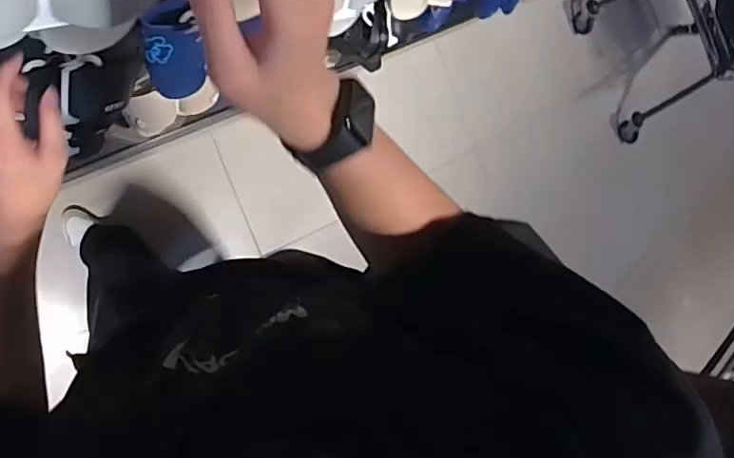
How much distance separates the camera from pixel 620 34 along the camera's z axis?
2.08 metres

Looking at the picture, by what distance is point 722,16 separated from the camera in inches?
64.93

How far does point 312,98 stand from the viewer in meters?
0.32

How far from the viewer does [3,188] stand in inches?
15.40

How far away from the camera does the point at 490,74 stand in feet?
6.25

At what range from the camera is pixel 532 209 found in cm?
217.2

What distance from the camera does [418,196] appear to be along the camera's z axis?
419 millimetres

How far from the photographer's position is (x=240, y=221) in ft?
5.07

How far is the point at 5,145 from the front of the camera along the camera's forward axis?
1.233 feet

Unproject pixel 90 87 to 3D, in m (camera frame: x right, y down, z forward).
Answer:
(-0.336, -0.168, 0.637)
